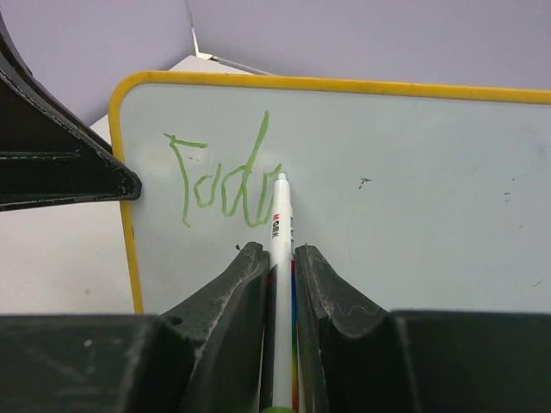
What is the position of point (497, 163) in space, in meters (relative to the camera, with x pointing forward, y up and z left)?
(0.183, 0.021, -0.111)

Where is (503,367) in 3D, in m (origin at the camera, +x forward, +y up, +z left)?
(0.029, -0.013, -0.018)

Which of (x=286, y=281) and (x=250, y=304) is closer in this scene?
(x=250, y=304)

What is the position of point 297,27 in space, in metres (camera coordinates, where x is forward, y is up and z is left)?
(0.624, 0.302, -0.038)

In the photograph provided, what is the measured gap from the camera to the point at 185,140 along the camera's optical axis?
202 mm

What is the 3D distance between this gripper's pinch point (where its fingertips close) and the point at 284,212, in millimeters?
21

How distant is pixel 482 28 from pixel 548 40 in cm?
7.8

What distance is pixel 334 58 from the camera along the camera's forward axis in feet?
2.055

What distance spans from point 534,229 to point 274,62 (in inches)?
23.62

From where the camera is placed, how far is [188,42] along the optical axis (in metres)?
0.757

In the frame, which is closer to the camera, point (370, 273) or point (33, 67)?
point (370, 273)

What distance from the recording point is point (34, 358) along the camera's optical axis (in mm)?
31

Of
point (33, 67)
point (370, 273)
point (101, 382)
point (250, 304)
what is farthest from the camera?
point (33, 67)

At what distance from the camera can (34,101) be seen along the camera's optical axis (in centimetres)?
17.4

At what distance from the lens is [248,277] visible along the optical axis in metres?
0.102

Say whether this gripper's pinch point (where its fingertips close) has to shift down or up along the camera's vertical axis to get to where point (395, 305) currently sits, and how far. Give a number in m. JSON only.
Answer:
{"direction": "down", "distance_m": 0.040}

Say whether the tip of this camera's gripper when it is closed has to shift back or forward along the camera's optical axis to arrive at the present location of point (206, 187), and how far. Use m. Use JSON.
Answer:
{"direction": "forward", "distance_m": 0.061}

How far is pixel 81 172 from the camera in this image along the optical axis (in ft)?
0.642

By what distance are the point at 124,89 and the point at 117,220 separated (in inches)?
12.10

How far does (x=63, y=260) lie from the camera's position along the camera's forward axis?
433mm

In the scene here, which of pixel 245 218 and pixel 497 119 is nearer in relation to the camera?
pixel 497 119

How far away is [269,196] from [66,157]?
10.5 cm

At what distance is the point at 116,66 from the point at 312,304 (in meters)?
0.665

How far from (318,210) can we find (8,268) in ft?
1.314

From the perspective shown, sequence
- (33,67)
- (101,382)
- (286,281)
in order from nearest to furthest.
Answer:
(101,382) < (286,281) < (33,67)

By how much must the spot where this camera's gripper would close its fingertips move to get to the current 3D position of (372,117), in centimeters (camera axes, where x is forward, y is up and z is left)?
(3.6, 6.3, -4.6)

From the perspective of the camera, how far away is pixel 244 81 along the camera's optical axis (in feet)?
0.617
